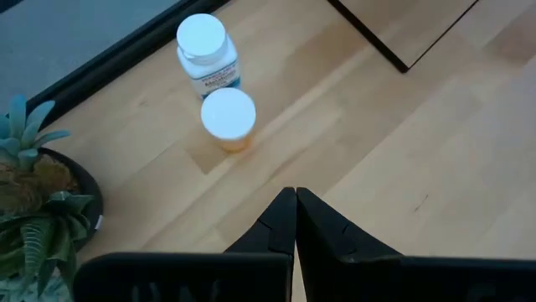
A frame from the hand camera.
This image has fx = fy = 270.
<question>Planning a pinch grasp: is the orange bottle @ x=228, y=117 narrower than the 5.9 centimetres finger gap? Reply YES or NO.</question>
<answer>YES</answer>
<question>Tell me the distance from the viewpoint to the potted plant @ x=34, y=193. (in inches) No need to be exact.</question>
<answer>Around 7 inches</answer>
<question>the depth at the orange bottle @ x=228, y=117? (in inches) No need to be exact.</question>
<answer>Around 9 inches</answer>
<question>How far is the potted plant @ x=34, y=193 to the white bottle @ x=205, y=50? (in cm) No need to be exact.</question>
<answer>Around 16 centimetres</answer>
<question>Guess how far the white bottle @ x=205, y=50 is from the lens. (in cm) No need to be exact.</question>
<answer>Around 22 centimetres</answer>
